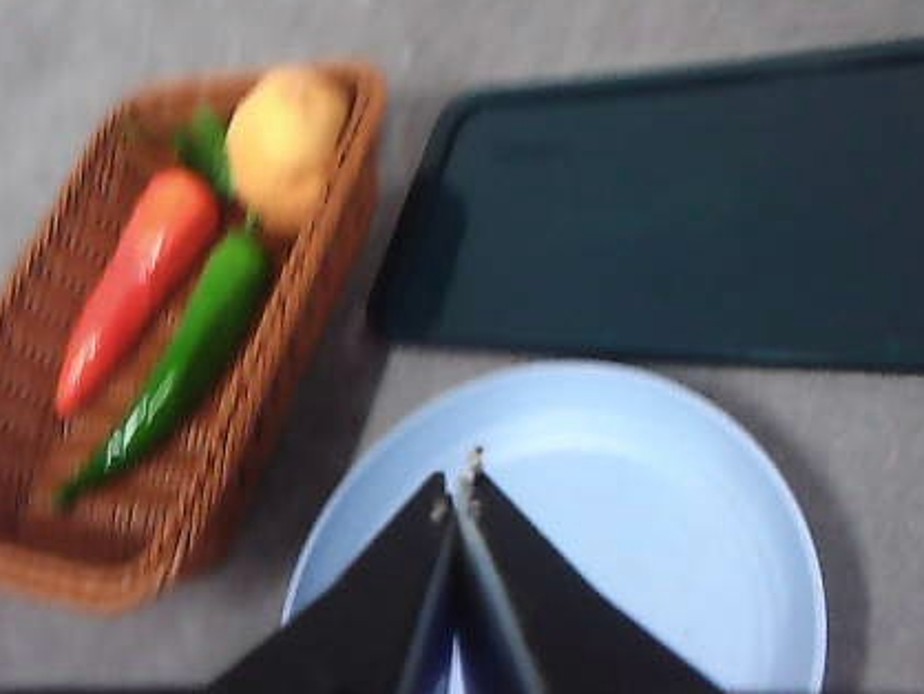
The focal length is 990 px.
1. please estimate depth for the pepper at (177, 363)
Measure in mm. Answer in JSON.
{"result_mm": 462}
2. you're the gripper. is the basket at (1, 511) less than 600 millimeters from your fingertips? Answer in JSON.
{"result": true}
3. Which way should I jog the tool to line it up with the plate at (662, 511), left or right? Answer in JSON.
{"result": "right"}
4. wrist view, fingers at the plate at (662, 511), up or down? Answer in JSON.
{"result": "down"}
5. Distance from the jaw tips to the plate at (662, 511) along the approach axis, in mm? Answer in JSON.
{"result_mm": 204}
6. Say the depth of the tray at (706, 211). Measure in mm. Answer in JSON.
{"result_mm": 430}
